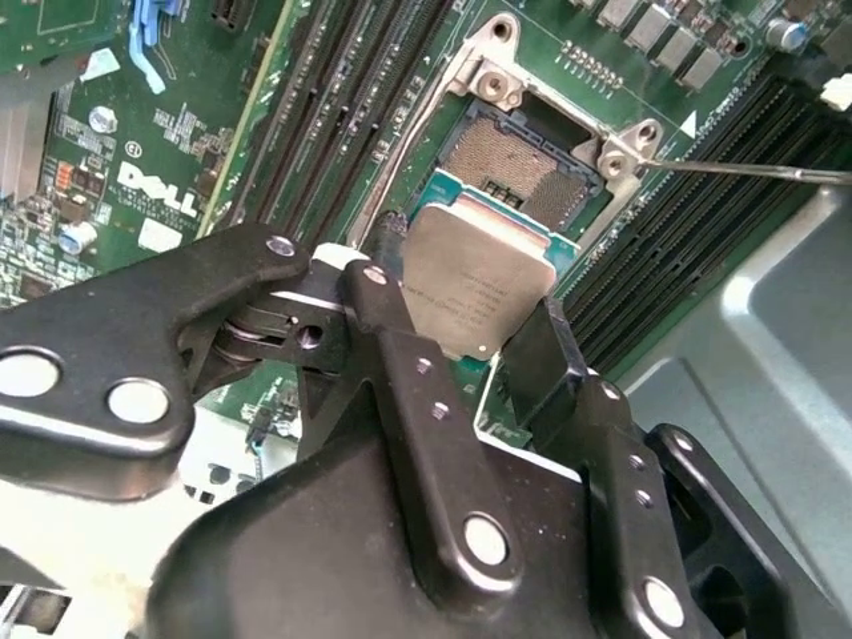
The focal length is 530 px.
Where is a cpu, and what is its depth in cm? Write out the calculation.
Pixel: (479, 266)
Opposite edges: (407, 237), (532, 311)
Size in the image = sqrt((532 - 407)**2 + (311 - 237)**2) = 145 px
Physical size ~ 4.2 cm
Depth = focal length * physical size / size in the image = 530 * 4.2 / 145 = 15.4 cm
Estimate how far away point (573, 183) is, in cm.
17.2
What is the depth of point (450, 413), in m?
0.078
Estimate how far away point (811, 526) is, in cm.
13.8
